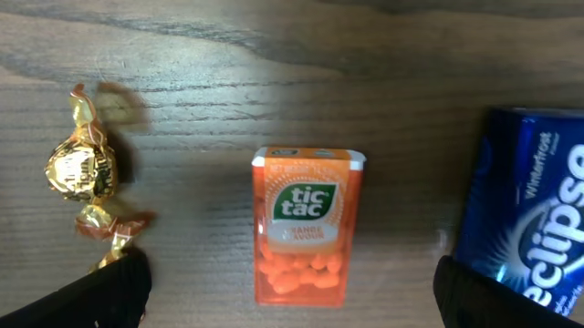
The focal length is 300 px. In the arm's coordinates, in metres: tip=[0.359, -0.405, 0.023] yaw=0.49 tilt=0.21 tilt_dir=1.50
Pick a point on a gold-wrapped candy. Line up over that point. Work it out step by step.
Gold-wrapped candy: at (84, 170)
Spot straight below the gripper: (284, 247)
Gap right in the image ~ -0.070 m
Gap up in the image ~ 0.030 m
Image right, in the arm's axes = (cos(yaw), sin(yaw)) = (cos(0.49), sin(0.49)) = (0.882, 0.471)
Image up, in the arm's axes = (-sin(yaw), cos(yaw)) = (-0.471, 0.882)
Move = gap right * image right + gap up * image up = -0.070 * (0.882, 0.471) + 0.030 * (-0.471, 0.882) = (-0.076, -0.007) m
Goal = tip + move = (0.359, -0.405) + (-0.076, -0.007) = (0.283, -0.412) m
Length of the move = sqrt((-0.076)**2 + (-0.007)**2) = 0.076 m
Lined up before the move (within 0.02 m)? 0.076 >= 0.02, so no
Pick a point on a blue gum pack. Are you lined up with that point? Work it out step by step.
Blue gum pack: at (529, 209)
Spot straight below the gripper: (284, 247)
Gap right in the image ~ 0.079 m
Gap up in the image ~ 0.021 m
Image right, in the arm's axes = (cos(yaw), sin(yaw)) = (cos(0.49), sin(0.49)) = (0.882, 0.471)
Image up, in the arm's axes = (-sin(yaw), cos(yaw)) = (-0.471, 0.882)
Move = gap right * image right + gap up * image up = 0.079 * (0.882, 0.471) + 0.021 * (-0.471, 0.882) = (0.060, 0.056) m
Goal = tip + move = (0.359, -0.405) + (0.060, 0.056) = (0.419, -0.349) m
Length of the move = sqrt(0.060**2 + 0.056**2) = 0.082 m
Lined up (within 0.02 m)? 0.082 >= 0.02, so no
